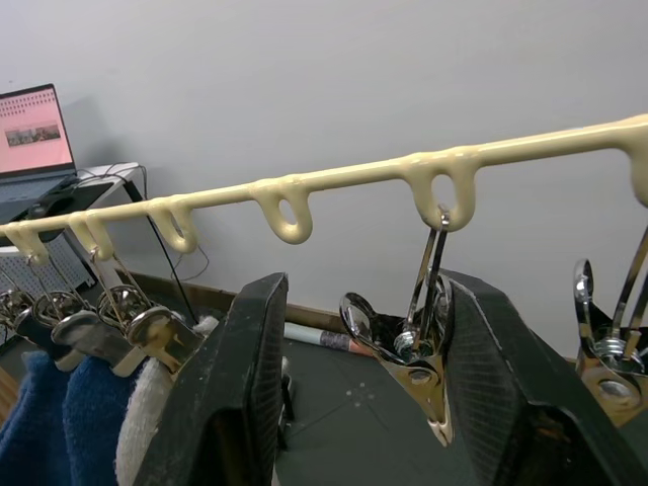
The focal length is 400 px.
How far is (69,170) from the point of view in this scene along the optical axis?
1005 mm

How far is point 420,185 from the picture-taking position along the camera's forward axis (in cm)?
9.5

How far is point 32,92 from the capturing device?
3.241 feet

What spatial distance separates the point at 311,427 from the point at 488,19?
91.6 cm

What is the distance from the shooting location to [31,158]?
3.351ft

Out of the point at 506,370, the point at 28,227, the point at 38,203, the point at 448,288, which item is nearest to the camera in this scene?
the point at 506,370

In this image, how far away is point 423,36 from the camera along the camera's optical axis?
0.70 metres

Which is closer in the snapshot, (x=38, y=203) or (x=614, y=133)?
(x=614, y=133)

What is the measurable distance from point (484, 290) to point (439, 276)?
16 mm

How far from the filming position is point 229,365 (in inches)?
2.59

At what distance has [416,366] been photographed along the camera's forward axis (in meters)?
0.10

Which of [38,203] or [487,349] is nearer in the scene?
[487,349]

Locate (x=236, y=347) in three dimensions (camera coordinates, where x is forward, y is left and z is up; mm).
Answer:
(69, 15, -19)

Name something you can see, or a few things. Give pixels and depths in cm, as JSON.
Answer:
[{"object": "free metal clip", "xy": [417, 355], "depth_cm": 9.9}]

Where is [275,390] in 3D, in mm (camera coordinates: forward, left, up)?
(78, 9, -30)

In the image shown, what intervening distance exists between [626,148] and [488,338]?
0.05 metres

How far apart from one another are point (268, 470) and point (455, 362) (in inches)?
1.70

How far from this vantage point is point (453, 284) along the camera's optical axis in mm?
89
